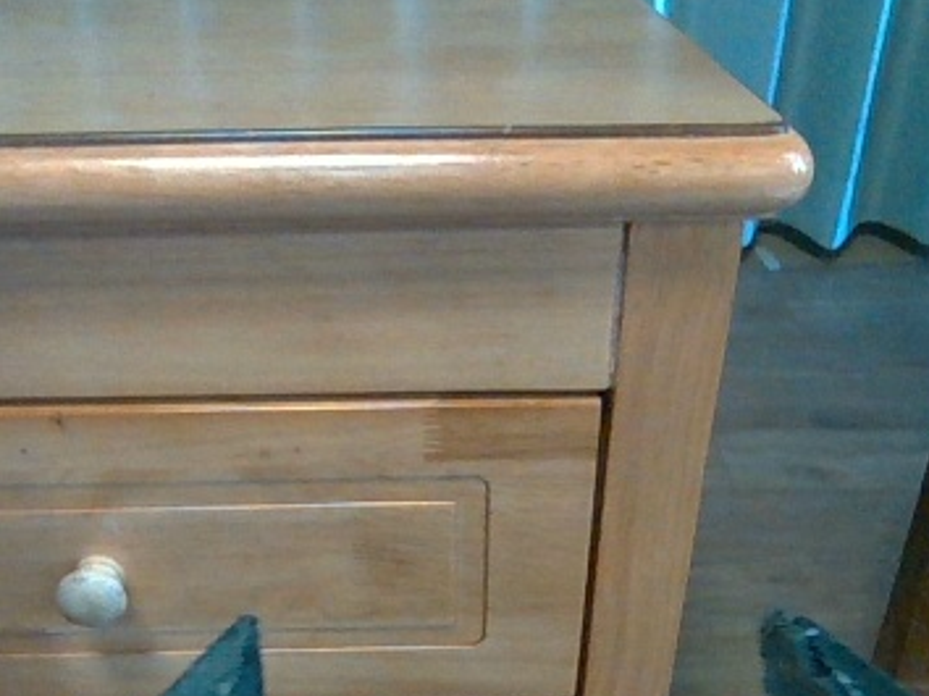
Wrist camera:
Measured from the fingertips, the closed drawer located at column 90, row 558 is 0.321 meters away.
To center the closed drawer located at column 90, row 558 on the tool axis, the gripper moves 0.132 meters to the left and 0.174 meters down.
